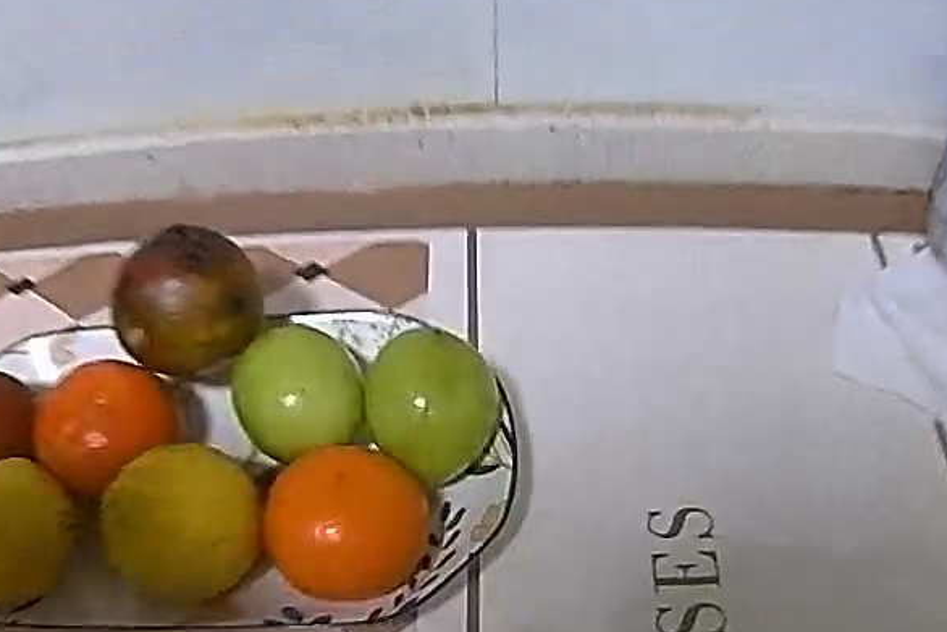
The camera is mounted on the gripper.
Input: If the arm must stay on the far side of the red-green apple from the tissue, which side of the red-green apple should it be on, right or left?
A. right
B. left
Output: B.
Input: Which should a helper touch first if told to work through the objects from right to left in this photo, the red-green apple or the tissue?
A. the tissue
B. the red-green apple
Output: A.
